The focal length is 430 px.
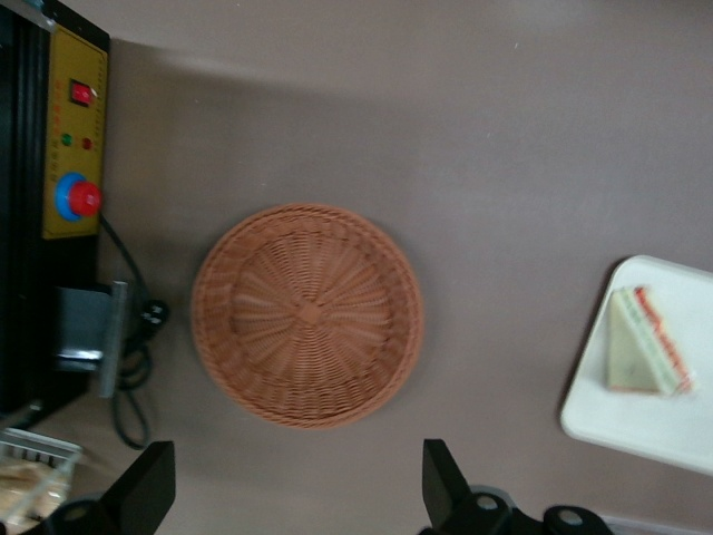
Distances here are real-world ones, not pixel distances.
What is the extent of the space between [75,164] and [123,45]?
0.176 m

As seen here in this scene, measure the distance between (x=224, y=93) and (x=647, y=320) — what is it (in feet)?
2.066

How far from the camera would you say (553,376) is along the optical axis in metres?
0.596

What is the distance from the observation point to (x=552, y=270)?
1.893ft

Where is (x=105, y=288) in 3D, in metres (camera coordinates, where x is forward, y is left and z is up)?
(0.545, 0.322, -0.019)

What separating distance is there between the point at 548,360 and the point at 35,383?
647mm

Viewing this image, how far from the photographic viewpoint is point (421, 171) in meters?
0.565

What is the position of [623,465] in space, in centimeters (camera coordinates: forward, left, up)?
(61.0, -37.5, -27.3)

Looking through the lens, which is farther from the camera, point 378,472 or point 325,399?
point 378,472

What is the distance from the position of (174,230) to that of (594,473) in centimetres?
68.0

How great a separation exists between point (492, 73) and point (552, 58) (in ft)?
0.247

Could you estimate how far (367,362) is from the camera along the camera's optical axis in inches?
22.86

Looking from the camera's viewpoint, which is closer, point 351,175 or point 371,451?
point 351,175

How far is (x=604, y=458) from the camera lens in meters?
0.609

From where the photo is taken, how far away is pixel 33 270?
1.545 feet

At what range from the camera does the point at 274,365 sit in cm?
58.5

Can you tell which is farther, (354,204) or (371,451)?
(371,451)

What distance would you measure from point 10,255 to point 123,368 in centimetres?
22.0

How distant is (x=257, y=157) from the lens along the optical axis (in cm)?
56.8

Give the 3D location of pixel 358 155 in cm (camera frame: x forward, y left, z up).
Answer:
(56.4, 0.2, 15.4)

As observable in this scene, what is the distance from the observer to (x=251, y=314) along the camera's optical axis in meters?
0.578
